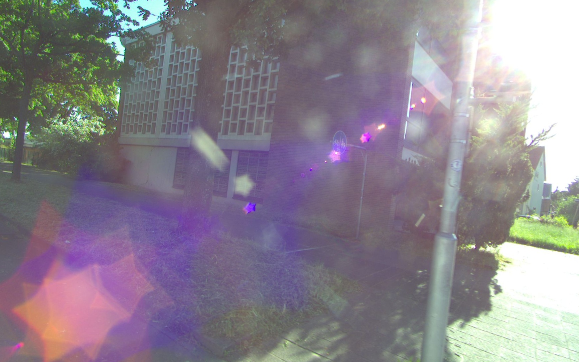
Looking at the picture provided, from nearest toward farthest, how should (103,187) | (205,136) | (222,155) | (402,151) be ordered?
(205,136), (402,151), (222,155), (103,187)

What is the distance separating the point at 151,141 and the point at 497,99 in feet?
68.4

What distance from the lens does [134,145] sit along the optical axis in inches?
869

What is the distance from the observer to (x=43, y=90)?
76.0 feet

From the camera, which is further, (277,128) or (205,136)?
(277,128)

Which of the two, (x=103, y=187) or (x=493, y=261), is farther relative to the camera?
(x=103, y=187)

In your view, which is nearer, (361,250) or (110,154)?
(361,250)

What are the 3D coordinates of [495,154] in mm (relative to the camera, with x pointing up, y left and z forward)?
(627, -5193, 8435)

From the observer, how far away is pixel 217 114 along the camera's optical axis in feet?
19.3

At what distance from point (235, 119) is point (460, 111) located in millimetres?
14744

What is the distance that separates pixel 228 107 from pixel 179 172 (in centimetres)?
499

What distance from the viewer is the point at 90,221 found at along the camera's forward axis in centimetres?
689

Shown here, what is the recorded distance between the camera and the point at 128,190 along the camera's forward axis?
1738 cm

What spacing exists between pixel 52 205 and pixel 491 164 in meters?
11.5

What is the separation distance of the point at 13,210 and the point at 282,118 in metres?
9.72

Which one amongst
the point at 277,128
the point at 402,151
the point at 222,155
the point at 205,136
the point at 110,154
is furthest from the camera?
the point at 110,154

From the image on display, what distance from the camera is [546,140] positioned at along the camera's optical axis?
7759 millimetres

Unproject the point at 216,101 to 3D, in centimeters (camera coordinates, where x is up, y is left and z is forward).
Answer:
(135, 130, 584)

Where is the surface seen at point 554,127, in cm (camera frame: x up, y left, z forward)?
(114, -590, 749)

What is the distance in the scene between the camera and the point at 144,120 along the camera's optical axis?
21669mm

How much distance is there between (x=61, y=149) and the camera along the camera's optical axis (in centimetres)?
2517

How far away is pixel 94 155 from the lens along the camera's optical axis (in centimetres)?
2146

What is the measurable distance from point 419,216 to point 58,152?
27.3 meters
